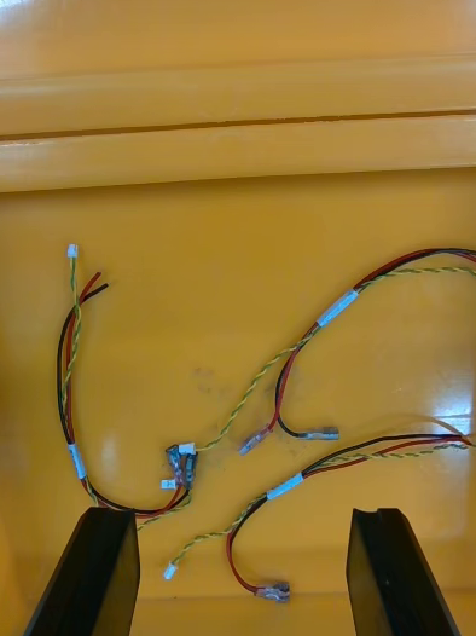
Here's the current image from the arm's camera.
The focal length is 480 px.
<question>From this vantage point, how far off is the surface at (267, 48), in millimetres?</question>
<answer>181 mm</answer>
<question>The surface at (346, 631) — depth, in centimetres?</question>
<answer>29.2 cm</answer>
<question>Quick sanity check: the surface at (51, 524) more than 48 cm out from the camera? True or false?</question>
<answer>false</answer>
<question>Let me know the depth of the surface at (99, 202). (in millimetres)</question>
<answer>207 mm</answer>
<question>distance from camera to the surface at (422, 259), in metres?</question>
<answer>0.217 m</answer>
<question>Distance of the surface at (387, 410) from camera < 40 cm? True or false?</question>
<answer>true</answer>
